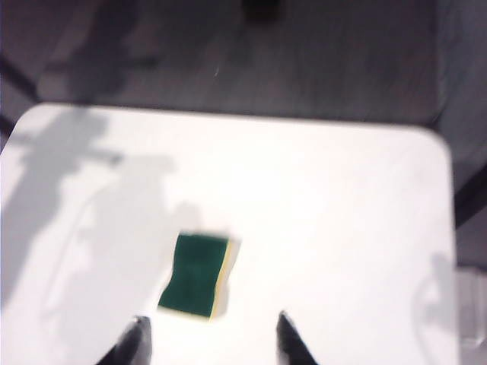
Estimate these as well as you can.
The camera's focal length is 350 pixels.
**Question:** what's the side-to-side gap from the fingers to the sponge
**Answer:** Probably 0.062 m left.

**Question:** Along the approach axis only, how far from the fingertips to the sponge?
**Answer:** Close to 0.250 m.

